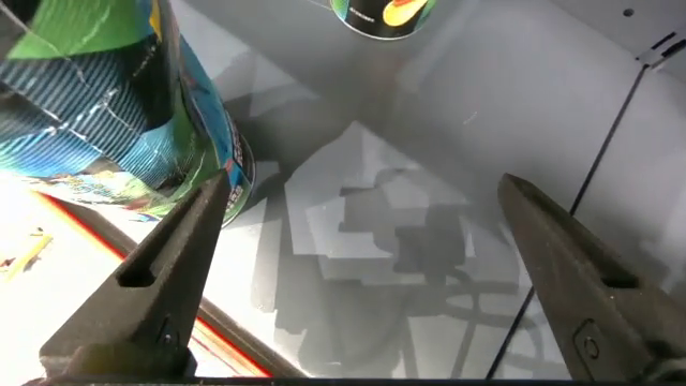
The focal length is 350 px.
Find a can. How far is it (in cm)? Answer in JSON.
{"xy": [384, 19], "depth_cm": 20.0}
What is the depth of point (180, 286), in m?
0.084
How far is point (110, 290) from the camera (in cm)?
7.3
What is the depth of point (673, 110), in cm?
22.9
